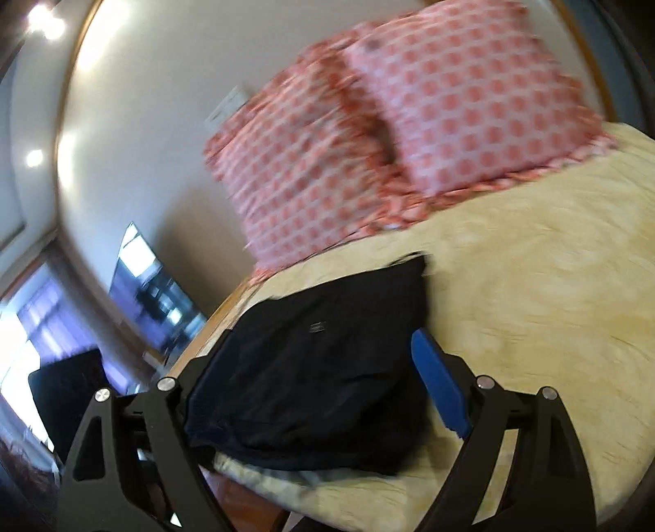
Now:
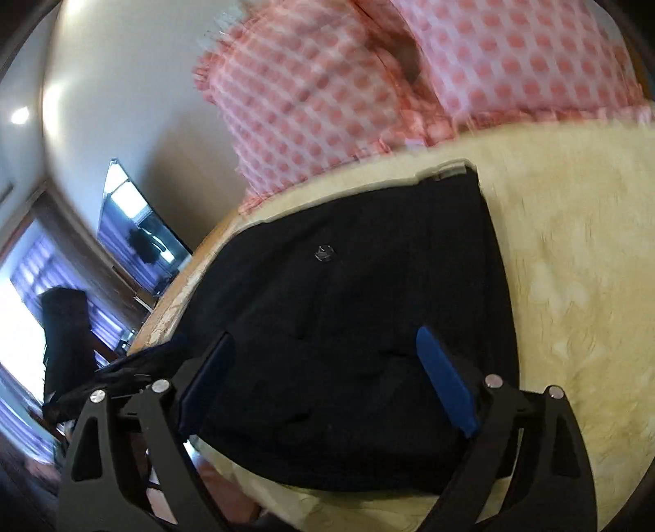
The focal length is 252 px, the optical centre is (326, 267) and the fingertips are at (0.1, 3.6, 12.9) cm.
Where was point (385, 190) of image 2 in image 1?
[364, 273]
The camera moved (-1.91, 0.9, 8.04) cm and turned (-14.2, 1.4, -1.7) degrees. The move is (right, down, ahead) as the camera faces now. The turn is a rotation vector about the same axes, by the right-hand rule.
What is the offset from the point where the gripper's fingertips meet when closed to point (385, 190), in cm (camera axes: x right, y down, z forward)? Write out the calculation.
In image 1: (364, 273)
Lens distortion: too large to triangulate
Estimated depth ~ 22.5 cm
Right of the camera ~ 5.6 cm
Down from the camera ~ -7.3 cm
Offset = (right, down, depth) - fingertips = (5.6, -7.3, 22.5) - (0.1, 3.6, 12.9) = (5.5, -10.9, 9.6) cm
Between the fingers? no
